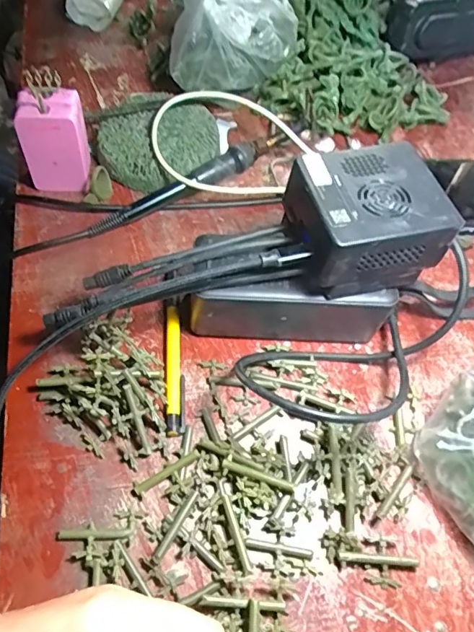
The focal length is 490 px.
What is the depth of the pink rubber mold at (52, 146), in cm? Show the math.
Opposite edges: (58, 88), (76, 193)
True span ~ 8.4 cm
Span in pixels = sqrt((76 - 58)**2 + (193 - 88)**2) = 107 px
Depth = focal length * true span / span in pixels = 490 * 8.4 / 107 = 38.5 cm
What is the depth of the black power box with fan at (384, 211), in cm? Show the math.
Opposite edges: (286, 220), (463, 220)
True span ~ 11.0 cm
Span in pixels = 463 - 286 = 177 px
Depth = focal length * true span / span in pixels = 490 * 11.0 / 177 = 30.5 cm
